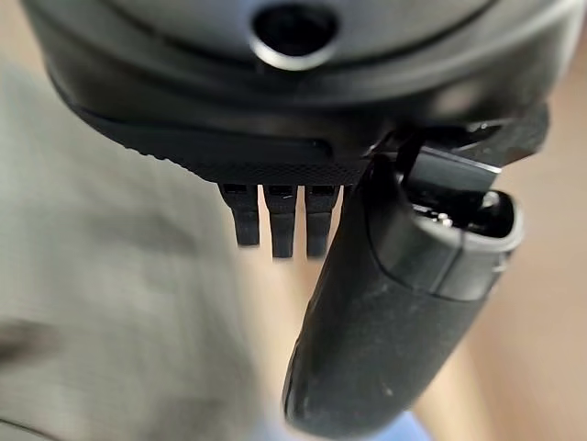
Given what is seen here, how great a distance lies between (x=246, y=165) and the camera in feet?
0.260

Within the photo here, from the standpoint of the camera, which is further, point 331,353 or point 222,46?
point 331,353

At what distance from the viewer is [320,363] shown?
7.2 centimetres

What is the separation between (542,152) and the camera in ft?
1.658

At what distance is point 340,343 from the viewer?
67 millimetres

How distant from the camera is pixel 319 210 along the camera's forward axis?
0.480 ft

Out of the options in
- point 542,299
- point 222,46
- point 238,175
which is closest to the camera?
point 222,46

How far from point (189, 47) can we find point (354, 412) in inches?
3.51

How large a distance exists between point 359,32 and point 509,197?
47 millimetres

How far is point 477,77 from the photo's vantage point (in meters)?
0.042

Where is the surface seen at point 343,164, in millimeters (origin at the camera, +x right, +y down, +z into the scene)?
(10, -17, 73)

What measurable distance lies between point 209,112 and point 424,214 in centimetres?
4.9

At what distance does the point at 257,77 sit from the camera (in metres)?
0.046

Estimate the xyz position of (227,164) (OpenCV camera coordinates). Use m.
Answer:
(-0.022, -0.018, 0.078)

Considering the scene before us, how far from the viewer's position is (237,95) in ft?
0.156

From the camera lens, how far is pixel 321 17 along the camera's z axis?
0.130 feet

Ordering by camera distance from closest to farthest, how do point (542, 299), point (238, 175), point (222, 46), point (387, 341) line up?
1. point (222, 46)
2. point (387, 341)
3. point (238, 175)
4. point (542, 299)

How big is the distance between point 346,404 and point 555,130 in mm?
640

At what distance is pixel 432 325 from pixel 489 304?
581 millimetres

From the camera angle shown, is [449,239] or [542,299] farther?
[542,299]

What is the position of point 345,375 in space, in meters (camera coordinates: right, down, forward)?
(0.010, 0.036, 0.070)
